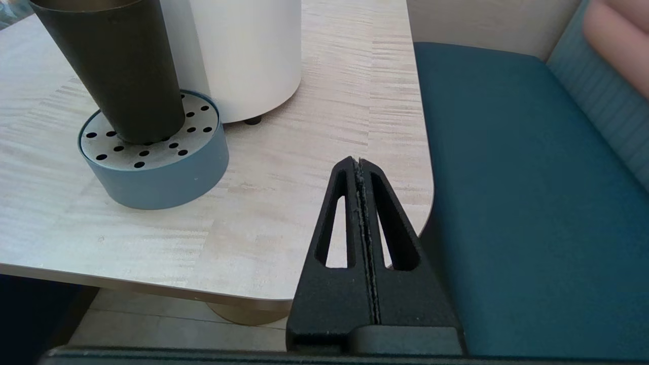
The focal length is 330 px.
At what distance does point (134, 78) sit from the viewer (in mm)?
233

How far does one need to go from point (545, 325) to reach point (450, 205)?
254 millimetres

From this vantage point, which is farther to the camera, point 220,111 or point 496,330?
point 496,330

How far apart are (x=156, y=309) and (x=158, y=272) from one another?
85.7 cm

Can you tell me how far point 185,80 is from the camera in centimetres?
32.0

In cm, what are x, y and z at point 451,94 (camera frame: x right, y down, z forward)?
(37.2, -26.4, 95.8)

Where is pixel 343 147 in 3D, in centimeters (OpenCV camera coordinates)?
(2.0, -3.9, 34.9)

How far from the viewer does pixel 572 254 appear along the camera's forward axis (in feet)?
1.928

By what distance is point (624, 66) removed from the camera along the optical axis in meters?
0.878

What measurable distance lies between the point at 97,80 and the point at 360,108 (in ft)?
0.885

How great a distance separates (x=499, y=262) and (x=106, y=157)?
1.957ft

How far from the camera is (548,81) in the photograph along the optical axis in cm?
102.6

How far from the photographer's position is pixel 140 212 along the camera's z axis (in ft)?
0.930

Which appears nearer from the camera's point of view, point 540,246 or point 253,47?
point 253,47

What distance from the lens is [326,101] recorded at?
41.2 cm

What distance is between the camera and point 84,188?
11.86 inches

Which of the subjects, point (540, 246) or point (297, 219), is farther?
point (540, 246)

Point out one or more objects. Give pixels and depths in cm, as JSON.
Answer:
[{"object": "cup", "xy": [114, 66], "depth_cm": 22.1}]
